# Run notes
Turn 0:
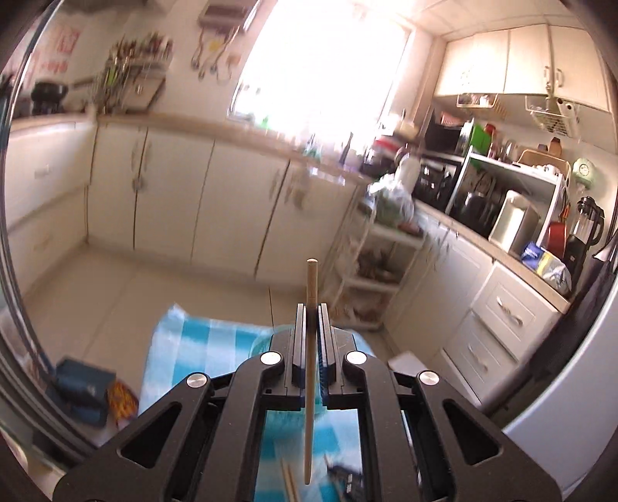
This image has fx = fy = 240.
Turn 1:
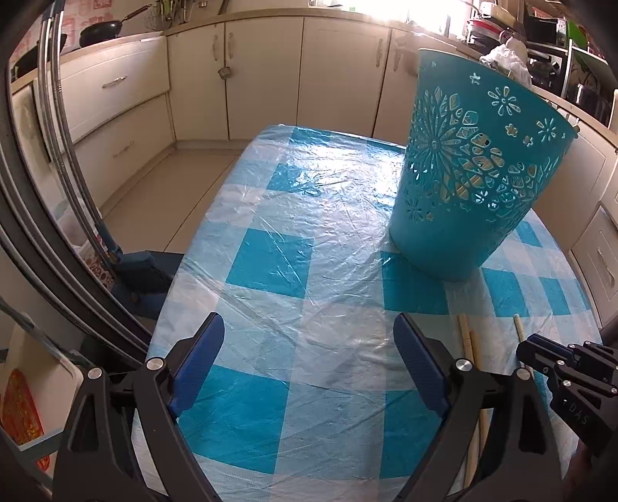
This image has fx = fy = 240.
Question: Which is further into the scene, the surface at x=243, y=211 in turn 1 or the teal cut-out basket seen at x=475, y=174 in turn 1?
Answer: surface at x=243, y=211 in turn 1

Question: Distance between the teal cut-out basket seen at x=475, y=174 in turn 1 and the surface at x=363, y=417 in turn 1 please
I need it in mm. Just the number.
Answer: 151

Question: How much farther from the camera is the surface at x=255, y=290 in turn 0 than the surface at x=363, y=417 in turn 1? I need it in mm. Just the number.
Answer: 1226

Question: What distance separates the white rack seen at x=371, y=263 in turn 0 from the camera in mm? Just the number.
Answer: 1168

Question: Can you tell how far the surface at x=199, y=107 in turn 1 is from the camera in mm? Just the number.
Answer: 1000

